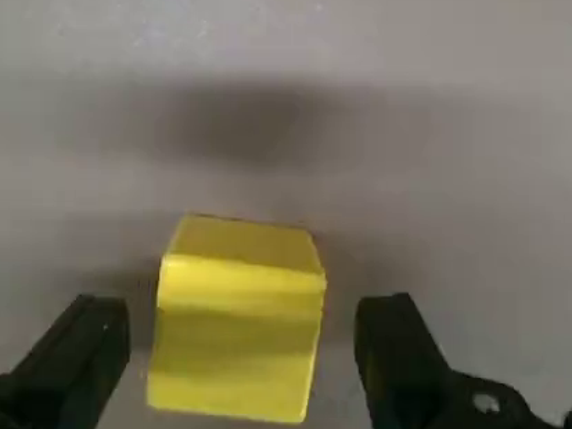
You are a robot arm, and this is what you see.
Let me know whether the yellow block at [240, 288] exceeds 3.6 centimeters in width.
Yep.
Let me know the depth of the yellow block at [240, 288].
About 15.7 centimeters.
